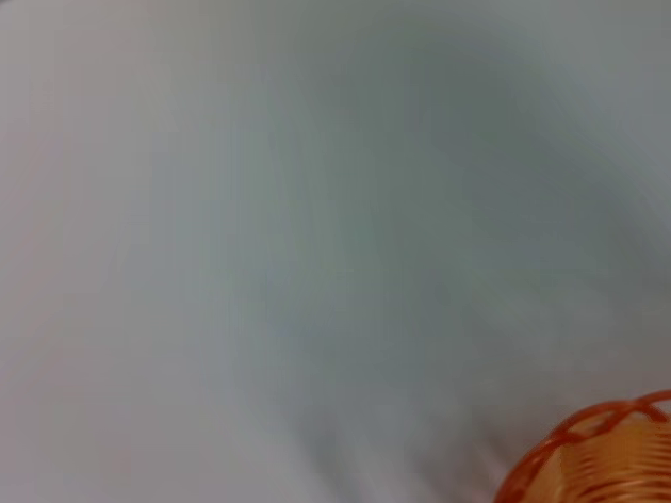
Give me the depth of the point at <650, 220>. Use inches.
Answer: ~10.3 inches.
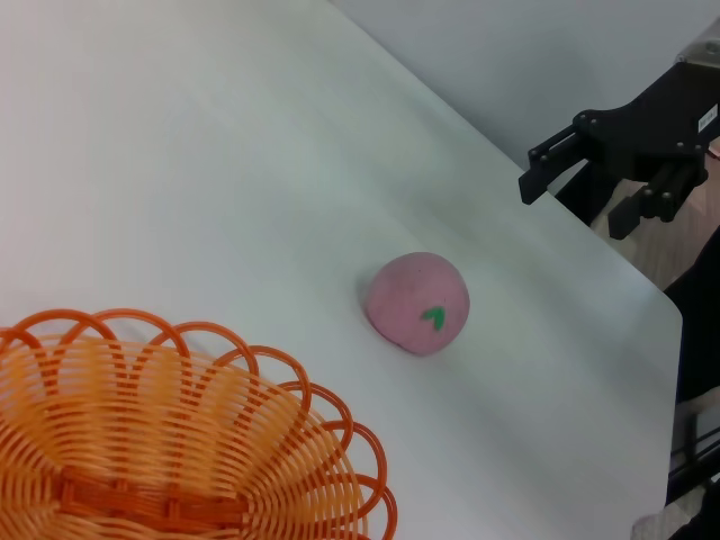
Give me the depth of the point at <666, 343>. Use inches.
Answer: ~25.5 inches.
